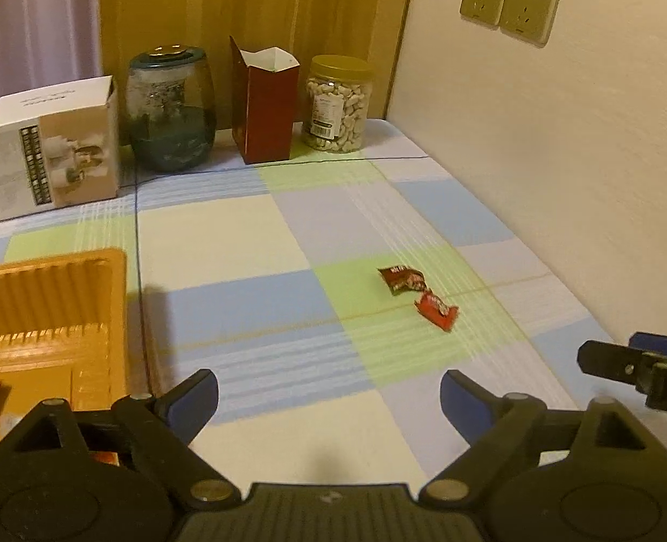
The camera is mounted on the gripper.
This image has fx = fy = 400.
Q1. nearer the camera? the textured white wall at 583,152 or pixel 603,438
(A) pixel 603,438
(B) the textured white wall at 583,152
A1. A

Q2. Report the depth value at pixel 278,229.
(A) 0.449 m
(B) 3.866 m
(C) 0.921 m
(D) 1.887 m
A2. A

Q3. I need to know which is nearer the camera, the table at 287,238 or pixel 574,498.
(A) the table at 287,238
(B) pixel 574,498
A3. B

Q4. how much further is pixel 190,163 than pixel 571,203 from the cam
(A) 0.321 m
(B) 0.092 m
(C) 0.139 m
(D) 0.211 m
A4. B

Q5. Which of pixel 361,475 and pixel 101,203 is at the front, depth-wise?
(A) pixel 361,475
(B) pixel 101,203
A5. A

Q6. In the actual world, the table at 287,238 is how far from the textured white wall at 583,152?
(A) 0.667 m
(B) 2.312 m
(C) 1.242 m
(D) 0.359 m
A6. D

